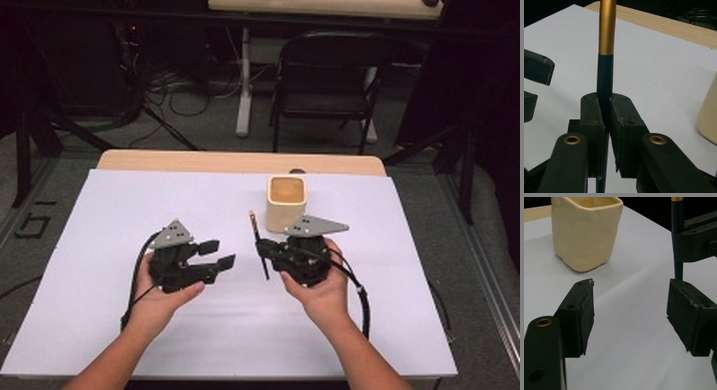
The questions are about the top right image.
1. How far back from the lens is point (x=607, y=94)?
Roughly 8.4 centimeters.
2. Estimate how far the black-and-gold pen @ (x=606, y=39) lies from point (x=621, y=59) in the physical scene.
Close to 30.1 centimeters.
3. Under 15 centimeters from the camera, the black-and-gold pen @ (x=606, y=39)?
Yes
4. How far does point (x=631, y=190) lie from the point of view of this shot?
About 21.2 centimeters from the camera.
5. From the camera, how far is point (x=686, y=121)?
Approximately 27.6 centimeters.
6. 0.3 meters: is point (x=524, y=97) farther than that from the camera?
No
